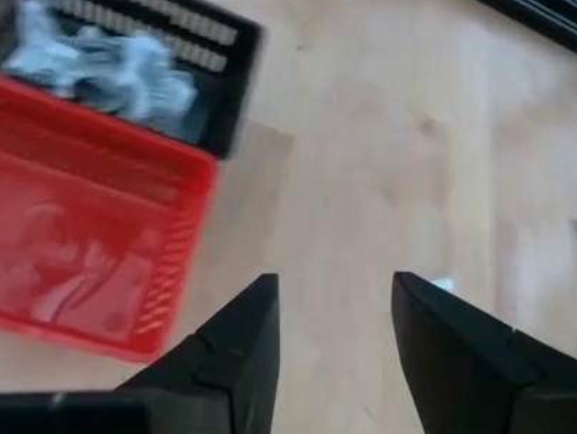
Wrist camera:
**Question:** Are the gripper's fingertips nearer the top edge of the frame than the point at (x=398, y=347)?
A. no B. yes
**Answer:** B.

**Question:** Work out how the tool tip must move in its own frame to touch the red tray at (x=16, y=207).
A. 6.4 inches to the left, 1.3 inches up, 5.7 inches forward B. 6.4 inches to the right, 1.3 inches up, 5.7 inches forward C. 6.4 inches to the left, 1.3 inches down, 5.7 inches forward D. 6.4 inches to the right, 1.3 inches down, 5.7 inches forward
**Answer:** C.

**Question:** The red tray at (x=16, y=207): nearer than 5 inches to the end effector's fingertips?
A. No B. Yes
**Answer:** A.

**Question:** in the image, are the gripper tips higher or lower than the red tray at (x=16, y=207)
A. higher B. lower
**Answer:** B.

